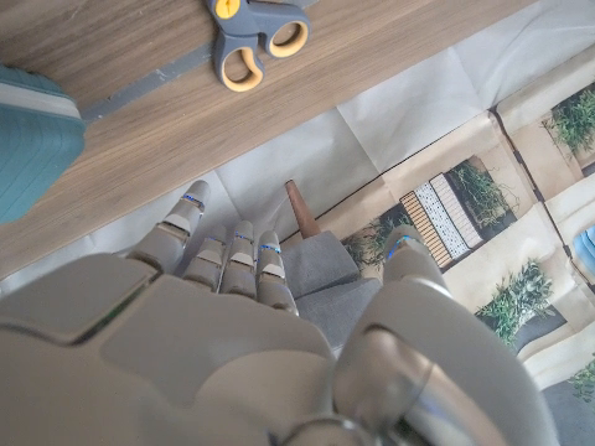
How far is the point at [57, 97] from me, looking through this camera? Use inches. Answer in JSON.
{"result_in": 6.4}
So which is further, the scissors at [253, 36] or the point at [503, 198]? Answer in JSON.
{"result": "point at [503, 198]"}
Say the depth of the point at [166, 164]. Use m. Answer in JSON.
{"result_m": 0.370}
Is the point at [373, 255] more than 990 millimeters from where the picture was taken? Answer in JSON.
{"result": false}
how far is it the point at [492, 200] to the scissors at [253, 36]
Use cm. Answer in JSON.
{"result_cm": 47.4}
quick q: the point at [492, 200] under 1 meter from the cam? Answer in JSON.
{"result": true}
